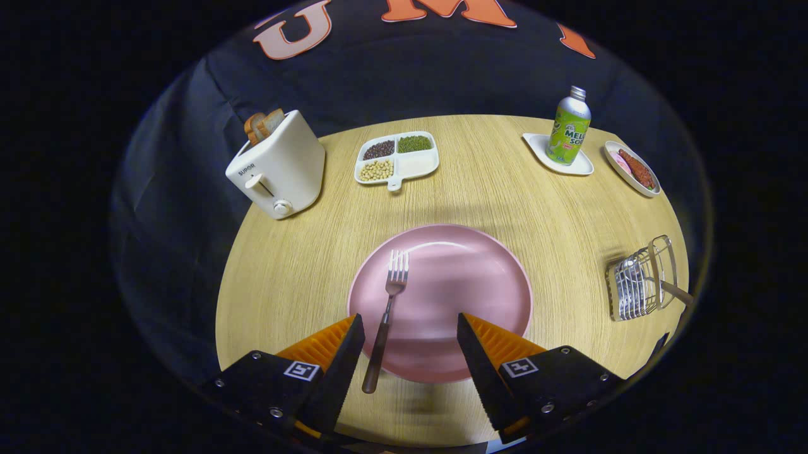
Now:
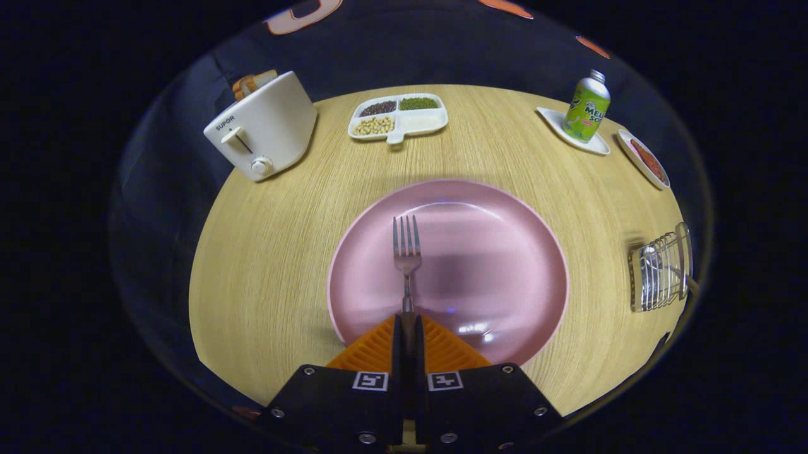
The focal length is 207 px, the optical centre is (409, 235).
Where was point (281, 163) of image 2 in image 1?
[299, 205]
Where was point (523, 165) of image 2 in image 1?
[504, 200]
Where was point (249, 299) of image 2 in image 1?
[280, 319]
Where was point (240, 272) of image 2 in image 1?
[270, 296]
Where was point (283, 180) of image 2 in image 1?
[302, 219]
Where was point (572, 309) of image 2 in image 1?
[543, 322]
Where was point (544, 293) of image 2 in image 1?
[515, 310]
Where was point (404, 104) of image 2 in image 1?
[402, 144]
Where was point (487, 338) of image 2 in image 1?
hidden
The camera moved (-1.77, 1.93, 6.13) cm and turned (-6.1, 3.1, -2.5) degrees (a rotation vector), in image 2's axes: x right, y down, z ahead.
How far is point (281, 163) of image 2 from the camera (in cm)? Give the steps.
Same point in image 1: (299, 205)
Lens distortion: too large to triangulate
Estimated depth ≈ 25.7 cm
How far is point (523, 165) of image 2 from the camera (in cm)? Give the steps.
Same point in image 1: (504, 200)
Lens distortion: too large to triangulate
Estimated depth ≈ 23.1 cm
